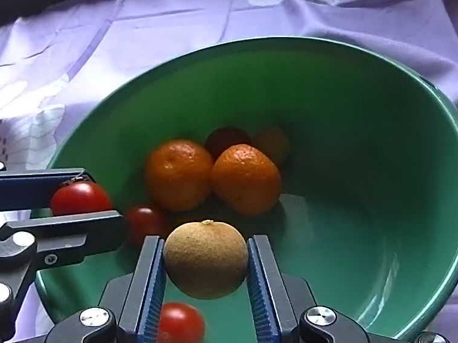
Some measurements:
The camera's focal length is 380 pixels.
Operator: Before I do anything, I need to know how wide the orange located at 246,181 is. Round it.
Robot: 0.04 m
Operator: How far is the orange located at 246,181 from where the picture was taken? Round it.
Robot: 0.20 m
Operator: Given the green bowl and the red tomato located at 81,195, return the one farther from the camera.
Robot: the green bowl
